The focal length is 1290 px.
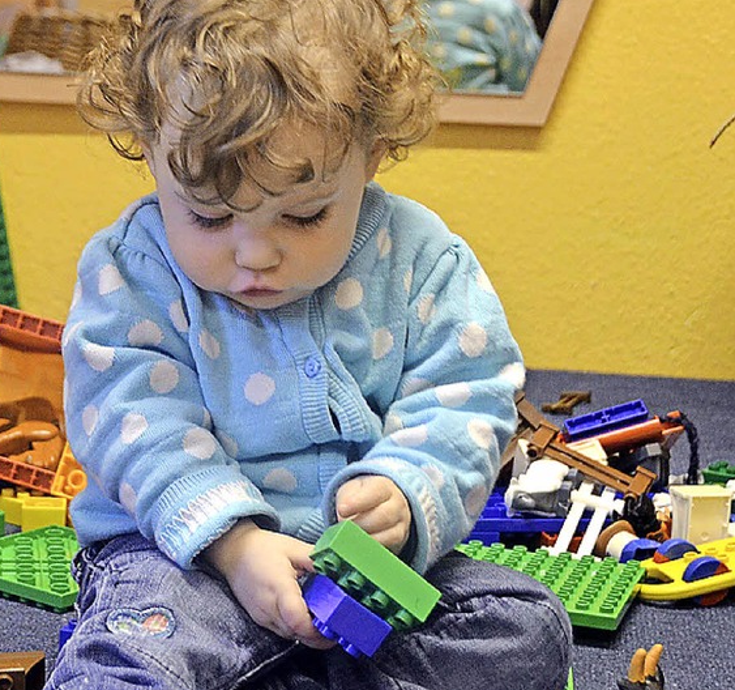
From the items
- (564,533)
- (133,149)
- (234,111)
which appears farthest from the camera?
(564,533)

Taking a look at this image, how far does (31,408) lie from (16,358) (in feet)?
0.17

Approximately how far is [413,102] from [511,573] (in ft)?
0.95

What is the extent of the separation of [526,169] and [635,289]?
238mm

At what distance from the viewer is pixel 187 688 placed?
0.65 meters

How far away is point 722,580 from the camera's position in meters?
1.02

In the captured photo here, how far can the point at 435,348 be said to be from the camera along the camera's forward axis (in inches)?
31.6

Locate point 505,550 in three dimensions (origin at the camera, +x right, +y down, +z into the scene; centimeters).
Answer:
(11, 17, 105)

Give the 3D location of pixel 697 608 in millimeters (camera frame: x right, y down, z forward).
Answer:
(262, 209, 1028)

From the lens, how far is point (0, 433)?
1.26 m

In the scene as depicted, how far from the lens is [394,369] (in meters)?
0.80

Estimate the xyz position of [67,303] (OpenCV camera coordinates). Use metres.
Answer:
(-0.45, -0.06, 1.95)

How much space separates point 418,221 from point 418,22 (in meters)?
0.13

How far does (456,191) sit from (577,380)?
32cm

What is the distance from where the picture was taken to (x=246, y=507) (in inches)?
27.6

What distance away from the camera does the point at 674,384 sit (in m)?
1.85

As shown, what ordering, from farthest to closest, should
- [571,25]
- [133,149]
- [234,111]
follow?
[571,25] > [133,149] > [234,111]

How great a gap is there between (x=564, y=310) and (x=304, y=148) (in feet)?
4.13

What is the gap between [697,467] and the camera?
127 centimetres

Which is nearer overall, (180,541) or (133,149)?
(180,541)

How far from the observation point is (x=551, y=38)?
1792 mm

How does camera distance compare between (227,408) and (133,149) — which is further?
(133,149)

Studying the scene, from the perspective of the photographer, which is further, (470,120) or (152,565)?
(470,120)
